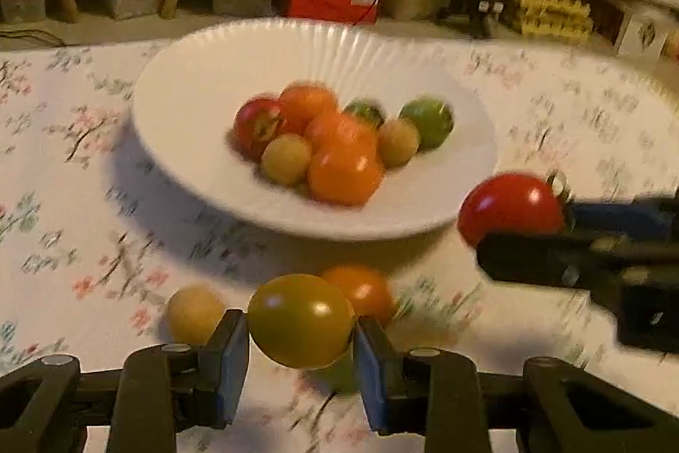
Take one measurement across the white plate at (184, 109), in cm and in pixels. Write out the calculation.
Real size ≈ 20.4 cm
Opposite edges: (130, 111), (498, 151)
Size in pixels = √((498 - 130)² + (151 - 111)²) = 370 px
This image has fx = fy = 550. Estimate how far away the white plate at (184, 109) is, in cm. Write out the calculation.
Distance = focal length × real size / size in pixels = 550 × 20.4 / 370 = 30.3 cm
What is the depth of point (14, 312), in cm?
22.5
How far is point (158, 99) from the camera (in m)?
0.298
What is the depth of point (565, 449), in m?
0.062
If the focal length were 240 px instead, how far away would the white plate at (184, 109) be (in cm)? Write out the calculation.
Distance = focal length × real size / size in pixels = 240 × 20.4 / 370 = 13.2 cm
